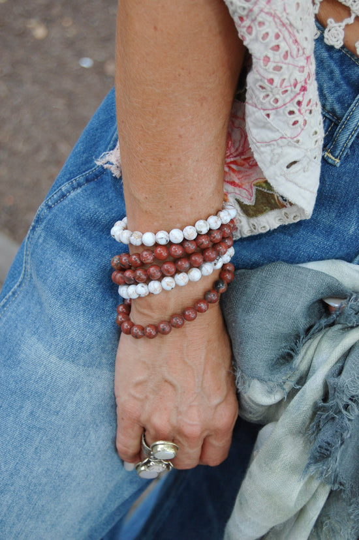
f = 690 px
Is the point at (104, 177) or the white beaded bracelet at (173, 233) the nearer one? Looks like the white beaded bracelet at (173, 233).
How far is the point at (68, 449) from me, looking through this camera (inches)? Looks like 17.6 in.
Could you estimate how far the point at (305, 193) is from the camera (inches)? About 15.3 in from the camera.
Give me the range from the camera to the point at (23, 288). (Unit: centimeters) That's 48.0 cm.
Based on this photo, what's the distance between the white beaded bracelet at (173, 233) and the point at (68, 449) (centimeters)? ~16.2 cm
